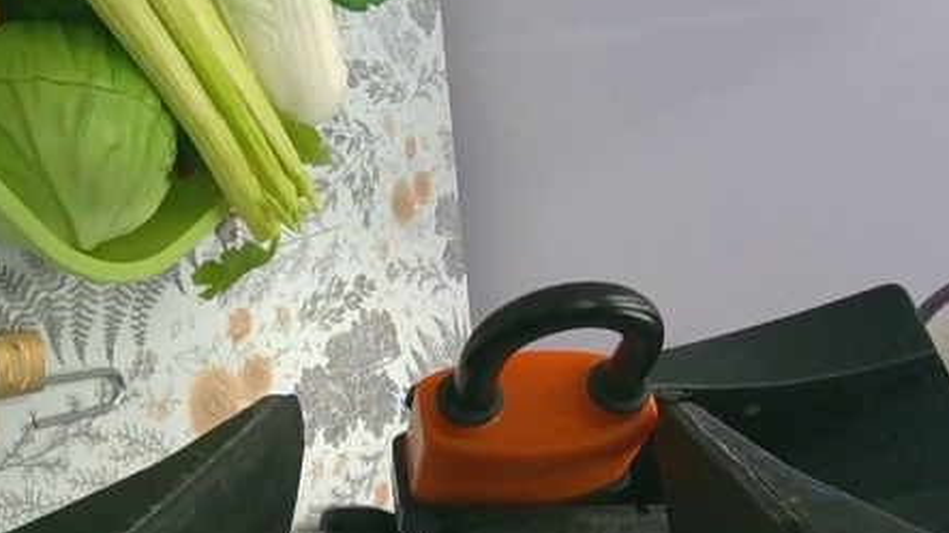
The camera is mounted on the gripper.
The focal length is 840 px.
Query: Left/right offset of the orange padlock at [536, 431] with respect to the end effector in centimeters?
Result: right: 1.0 centimeters
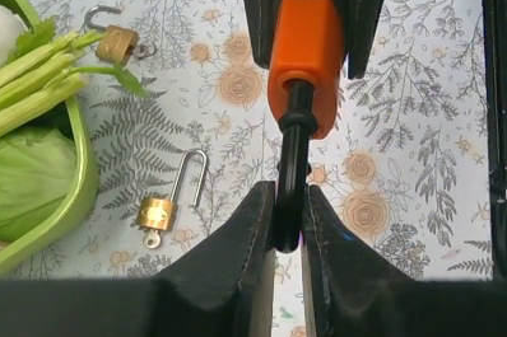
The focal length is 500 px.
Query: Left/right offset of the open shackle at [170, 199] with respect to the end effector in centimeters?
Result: left: 11.1 centimeters
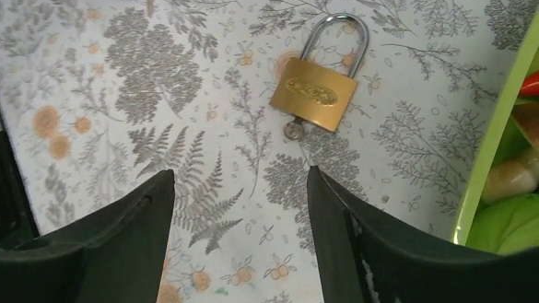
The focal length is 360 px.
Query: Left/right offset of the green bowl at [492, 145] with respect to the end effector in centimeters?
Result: right: 15.4 centimeters
